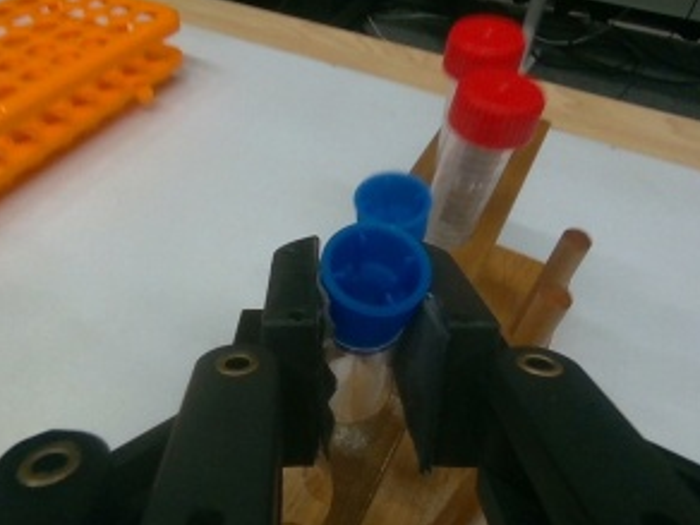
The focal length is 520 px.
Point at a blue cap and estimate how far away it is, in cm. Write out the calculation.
Location: (375, 262)
Edges: (376, 224), (376, 351)
Apparent size = 351 - 224 = 127 px
True size ≈ 2.1 cm
Depth = focal length * true size / apparent size = 520 * 2.1 / 127 = 8.6 cm
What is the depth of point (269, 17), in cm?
49.4
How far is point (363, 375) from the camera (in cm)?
8.9
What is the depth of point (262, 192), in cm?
29.5
